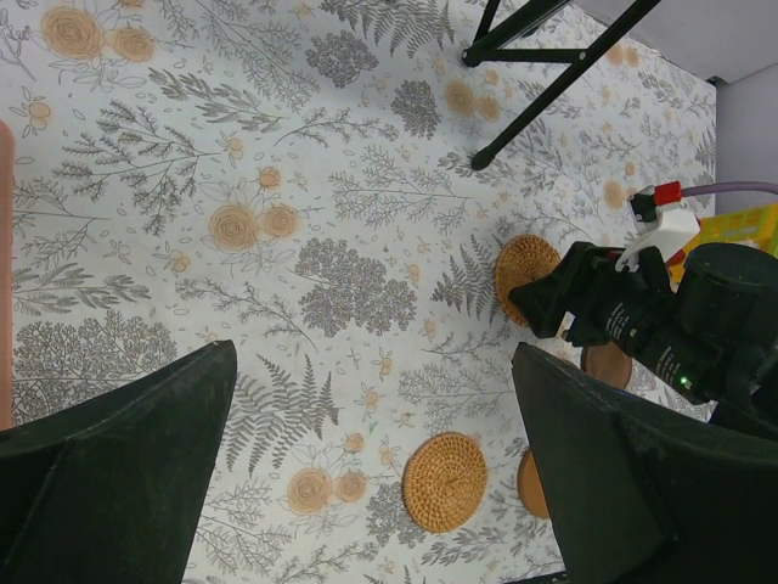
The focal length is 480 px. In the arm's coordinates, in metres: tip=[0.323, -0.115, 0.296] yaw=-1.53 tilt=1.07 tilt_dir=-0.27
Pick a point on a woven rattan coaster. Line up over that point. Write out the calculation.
Woven rattan coaster: pixel (444, 479)
Where the gripper would land: (214, 350)
Error right in the image ≈ 0.226 m
Error up in the image ≈ -0.128 m
Image right, in the arm's axes = (cos(yaw), sin(yaw)) = (cos(-1.53), sin(-1.53)) = (0.041, -0.999)
Image up, in the arm's axes = (-sin(yaw), cos(yaw)) = (0.999, 0.041)
Move = error right · image right + error up · image up = 0.226 · (0.041, -0.999) + (-0.128) · (0.999, 0.041) = (-0.119, -0.231) m
Goal = tip + move = (0.323, -0.115) + (-0.119, -0.231) = (0.204, -0.346) m
Length of the move = √((-0.119)² + (-0.231)²) = 0.260 m
Lined up already (within 0.02 m)? 0.260 ≥ 0.02, so no
